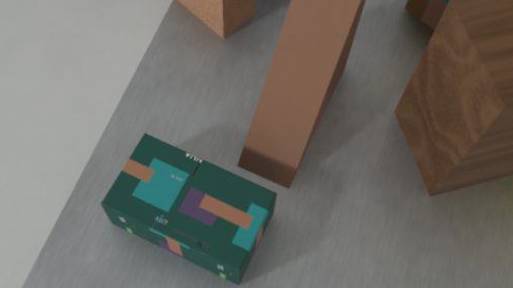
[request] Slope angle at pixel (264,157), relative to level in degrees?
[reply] 53°
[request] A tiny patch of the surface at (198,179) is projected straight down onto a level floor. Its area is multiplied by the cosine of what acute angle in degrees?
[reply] 0°
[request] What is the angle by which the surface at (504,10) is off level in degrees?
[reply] 0°
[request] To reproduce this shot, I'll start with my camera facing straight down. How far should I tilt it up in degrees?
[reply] 24°
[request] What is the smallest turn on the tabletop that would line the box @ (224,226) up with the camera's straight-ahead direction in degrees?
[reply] 69°
